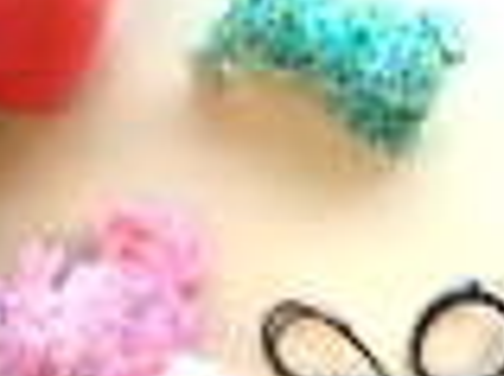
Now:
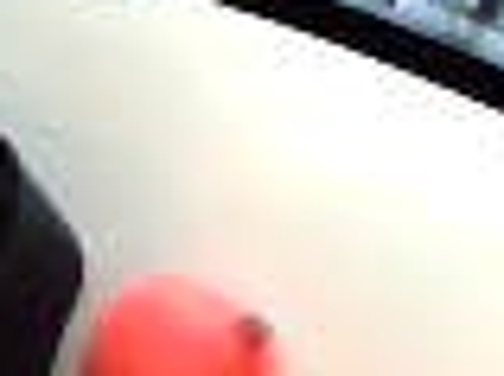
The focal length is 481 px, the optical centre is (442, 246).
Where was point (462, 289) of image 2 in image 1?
out of view
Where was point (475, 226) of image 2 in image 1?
out of view
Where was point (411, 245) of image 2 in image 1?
out of view
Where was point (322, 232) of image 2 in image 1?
out of view
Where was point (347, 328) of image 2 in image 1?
out of view
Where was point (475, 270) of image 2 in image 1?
out of view
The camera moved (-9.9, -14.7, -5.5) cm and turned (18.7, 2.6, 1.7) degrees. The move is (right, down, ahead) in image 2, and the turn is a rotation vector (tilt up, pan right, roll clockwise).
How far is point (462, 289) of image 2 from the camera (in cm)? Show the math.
Same point in image 1: out of view, so can't triangulate
Depth ≈ 40.5 cm
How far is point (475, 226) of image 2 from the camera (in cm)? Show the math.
Same point in image 1: out of view, so can't triangulate
Depth ≈ 42.2 cm
